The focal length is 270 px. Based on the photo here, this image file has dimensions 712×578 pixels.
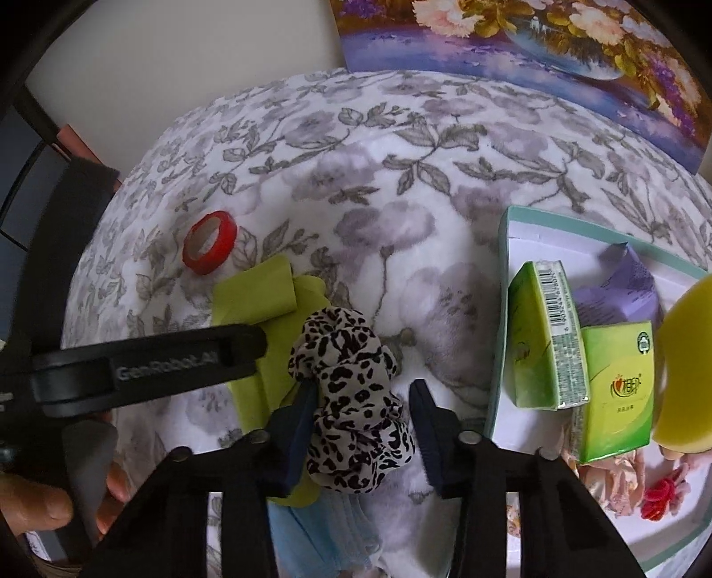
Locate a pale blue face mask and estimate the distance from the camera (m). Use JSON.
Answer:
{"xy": [321, 534], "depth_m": 0.108}

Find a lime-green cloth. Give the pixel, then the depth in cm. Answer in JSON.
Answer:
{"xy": [256, 295], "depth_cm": 17.7}

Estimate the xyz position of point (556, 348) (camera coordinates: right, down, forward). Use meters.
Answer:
(0.078, 0.014, 0.088)

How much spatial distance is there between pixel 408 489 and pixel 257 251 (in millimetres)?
196

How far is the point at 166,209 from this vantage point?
10.67 inches

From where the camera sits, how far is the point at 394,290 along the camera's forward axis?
166 millimetres

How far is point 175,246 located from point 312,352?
0.218m

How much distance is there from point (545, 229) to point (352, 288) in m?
0.133

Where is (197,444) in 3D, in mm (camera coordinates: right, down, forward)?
(-122, 98, 161)

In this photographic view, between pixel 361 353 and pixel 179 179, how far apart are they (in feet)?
1.228

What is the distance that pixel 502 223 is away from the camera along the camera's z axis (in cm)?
13.9

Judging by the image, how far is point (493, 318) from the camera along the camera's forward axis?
0.483 ft

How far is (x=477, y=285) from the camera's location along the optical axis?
0.510 ft

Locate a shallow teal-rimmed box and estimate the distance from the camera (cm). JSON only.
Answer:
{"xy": [503, 266], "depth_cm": 13.5}

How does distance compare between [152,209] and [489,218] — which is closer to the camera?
[489,218]

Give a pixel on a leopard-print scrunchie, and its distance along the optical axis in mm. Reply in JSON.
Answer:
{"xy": [351, 400], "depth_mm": 110}

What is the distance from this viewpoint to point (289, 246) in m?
0.196

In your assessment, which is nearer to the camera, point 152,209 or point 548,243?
point 548,243

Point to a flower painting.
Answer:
[534, 40]

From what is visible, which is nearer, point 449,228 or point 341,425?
point 341,425

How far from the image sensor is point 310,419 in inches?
4.03

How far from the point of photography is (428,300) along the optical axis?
0.159m
